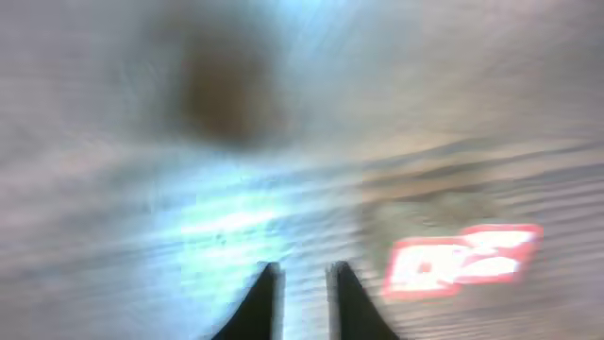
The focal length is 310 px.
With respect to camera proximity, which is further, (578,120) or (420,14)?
(578,120)

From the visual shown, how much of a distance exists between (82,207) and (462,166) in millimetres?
177

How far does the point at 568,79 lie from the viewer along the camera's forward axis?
0.495ft

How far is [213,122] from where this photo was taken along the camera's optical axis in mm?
125

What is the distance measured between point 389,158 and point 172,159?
97 millimetres

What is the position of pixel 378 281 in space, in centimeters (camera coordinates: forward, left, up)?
(17.4, -4.3, -6.3)

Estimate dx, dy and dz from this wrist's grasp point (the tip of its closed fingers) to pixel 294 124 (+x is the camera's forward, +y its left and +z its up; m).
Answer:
(0.036, 0.002, 0.054)

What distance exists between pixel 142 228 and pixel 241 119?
0.214ft

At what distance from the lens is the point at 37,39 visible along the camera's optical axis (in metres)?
0.103

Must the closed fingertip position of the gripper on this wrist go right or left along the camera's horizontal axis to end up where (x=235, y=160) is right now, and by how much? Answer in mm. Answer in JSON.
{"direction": "left", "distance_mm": 28}

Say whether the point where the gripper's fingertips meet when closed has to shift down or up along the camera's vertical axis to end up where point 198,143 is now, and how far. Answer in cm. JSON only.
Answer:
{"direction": "up", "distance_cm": 4.5}

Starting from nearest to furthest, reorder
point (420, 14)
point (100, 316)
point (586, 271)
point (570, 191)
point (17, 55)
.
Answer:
point (17, 55) → point (420, 14) → point (100, 316) → point (570, 191) → point (586, 271)

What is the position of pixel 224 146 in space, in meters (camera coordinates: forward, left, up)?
(0.129, 0.033, 0.010)

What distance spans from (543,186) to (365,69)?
0.129m

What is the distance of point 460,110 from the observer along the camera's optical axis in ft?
0.476

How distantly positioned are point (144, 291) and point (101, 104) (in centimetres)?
8.9

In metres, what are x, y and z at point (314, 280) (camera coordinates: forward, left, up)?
(0.164, -0.006, -0.058)

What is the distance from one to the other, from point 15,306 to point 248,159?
12.4 cm

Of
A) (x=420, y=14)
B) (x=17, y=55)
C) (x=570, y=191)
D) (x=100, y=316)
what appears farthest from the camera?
(x=570, y=191)

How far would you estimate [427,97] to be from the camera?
5.49 inches

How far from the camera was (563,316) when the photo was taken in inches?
8.72

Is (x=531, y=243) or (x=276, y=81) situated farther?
(x=531, y=243)

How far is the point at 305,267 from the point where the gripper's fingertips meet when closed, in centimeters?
6.7

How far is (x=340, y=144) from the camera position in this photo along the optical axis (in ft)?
0.457

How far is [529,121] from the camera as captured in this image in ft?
0.509

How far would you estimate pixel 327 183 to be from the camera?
0.145 m

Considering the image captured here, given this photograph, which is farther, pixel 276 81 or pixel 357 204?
pixel 357 204
